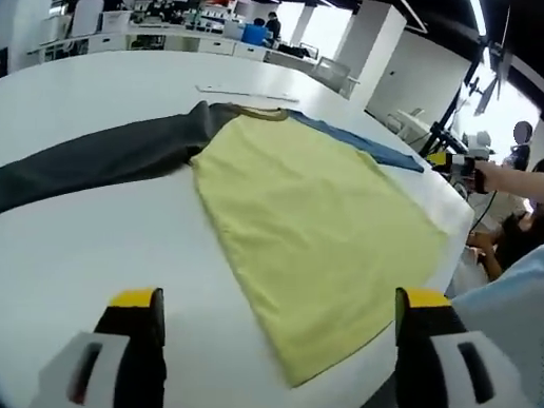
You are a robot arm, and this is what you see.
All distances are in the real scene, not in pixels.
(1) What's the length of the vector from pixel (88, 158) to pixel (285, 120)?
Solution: 35.7 cm
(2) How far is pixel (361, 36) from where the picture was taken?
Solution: 325.3 cm
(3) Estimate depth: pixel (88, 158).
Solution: 18.9 cm
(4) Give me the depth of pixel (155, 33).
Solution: 153.1 cm
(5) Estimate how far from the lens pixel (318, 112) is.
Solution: 57.2 cm
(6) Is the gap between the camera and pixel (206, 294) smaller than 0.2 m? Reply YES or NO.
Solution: YES
